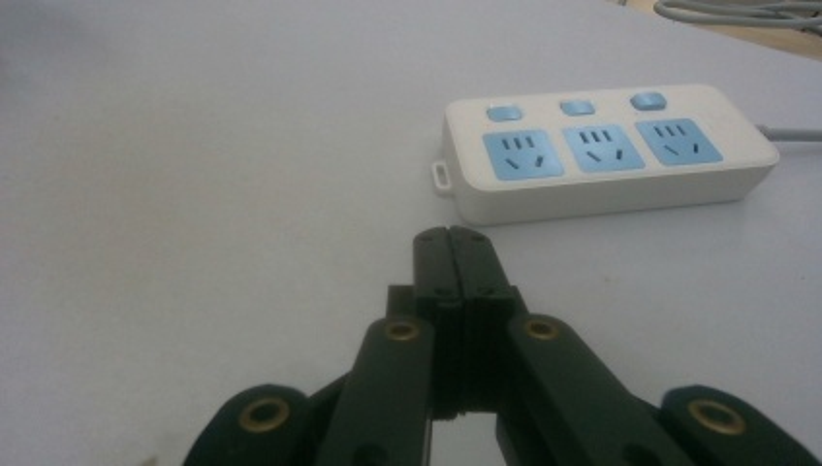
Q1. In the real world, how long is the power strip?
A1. 18 cm.

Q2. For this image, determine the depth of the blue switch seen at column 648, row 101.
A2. 23 cm.

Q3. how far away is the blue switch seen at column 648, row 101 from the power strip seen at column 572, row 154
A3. 7 cm.

